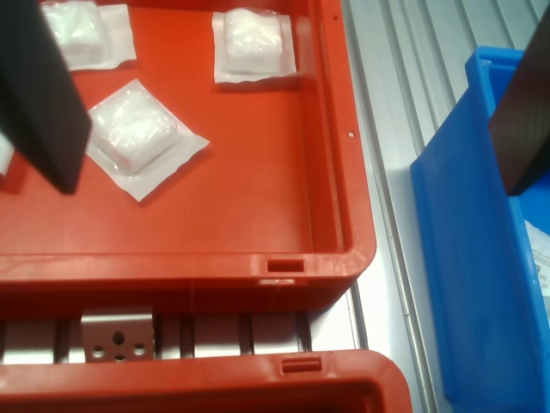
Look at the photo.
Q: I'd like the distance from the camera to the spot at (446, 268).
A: 371 millimetres, roughly.
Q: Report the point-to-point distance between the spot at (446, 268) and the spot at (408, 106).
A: Around 163 millimetres.
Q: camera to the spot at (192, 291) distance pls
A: It's about 309 millimetres away.
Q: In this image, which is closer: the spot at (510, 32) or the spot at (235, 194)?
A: The spot at (235, 194) is nearer.
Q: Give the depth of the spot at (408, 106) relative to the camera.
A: Estimated at 466 millimetres.
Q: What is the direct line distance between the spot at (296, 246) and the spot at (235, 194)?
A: I'd say 62 millimetres.
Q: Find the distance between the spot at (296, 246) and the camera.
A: Roughly 391 millimetres.
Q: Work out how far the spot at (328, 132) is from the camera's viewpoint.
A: Its depth is about 363 millimetres.
